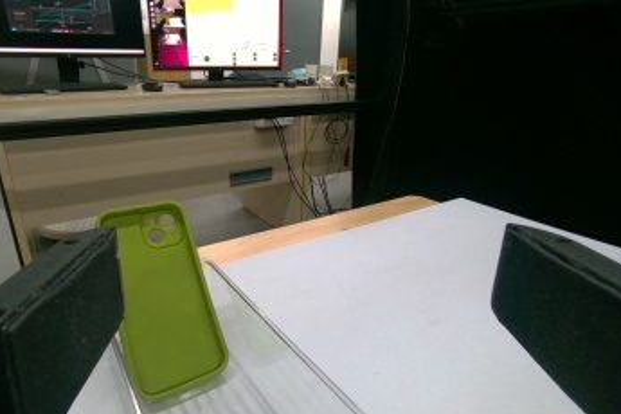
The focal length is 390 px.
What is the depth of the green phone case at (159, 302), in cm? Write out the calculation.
Real size ≈ 15.4 cm
Edges: (130, 207), (187, 390)
Apparent size = sqrt((187 - 130)^2 + (390 - 207)^2) = 192 px
Distance from the camera = focal length * real size / apparent size = 390 * 15.4 / 192 = 31.3 cm
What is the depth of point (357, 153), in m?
1.665
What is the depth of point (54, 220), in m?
1.388
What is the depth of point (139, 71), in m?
1.877
